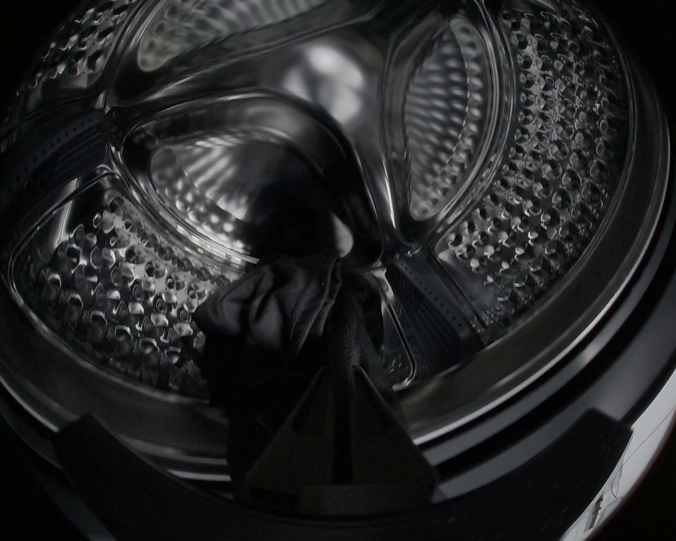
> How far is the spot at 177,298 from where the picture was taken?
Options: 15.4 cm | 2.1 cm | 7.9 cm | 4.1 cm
15.4 cm
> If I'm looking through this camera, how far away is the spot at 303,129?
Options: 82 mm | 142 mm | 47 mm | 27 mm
142 mm
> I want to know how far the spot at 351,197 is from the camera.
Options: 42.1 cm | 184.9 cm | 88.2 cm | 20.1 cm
20.1 cm
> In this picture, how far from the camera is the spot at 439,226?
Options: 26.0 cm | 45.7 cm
26.0 cm
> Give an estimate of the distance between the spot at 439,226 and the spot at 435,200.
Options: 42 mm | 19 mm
42 mm
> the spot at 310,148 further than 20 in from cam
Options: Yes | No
No
